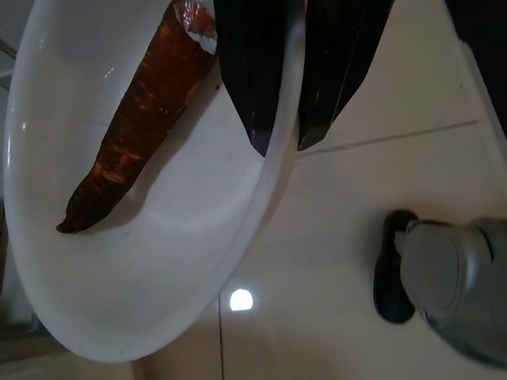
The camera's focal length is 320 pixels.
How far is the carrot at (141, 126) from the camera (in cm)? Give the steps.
True size ≈ 2.2 cm
Opposite edges: (115, 113), (164, 138)
Size in pixels = √((164 − 115)² + (138 − 113)²) = 55 px
Distance from the camera = focal length × true size / size in pixels = 320 × 2.2 / 55 = 12.8 cm
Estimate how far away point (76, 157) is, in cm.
17.2
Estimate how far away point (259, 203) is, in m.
0.074
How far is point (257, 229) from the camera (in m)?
0.075
